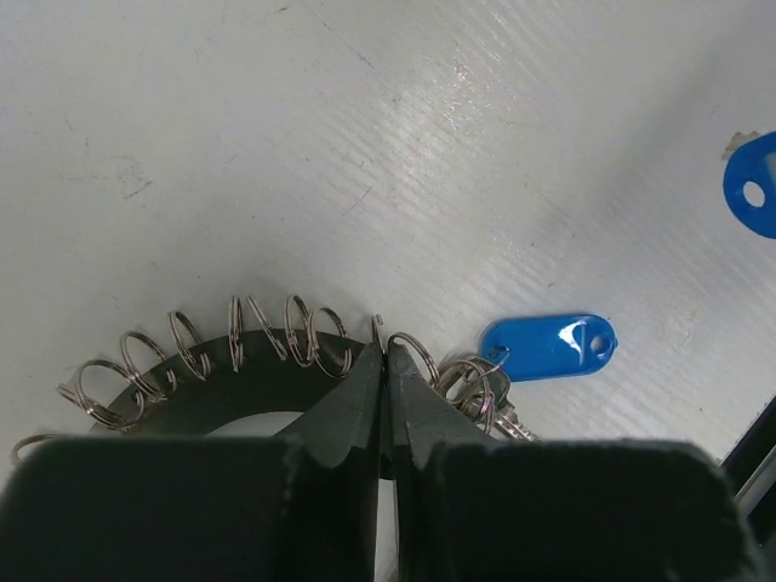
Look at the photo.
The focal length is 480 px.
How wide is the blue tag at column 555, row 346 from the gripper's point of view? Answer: 21 millimetres.
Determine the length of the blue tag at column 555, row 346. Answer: 49 millimetres.
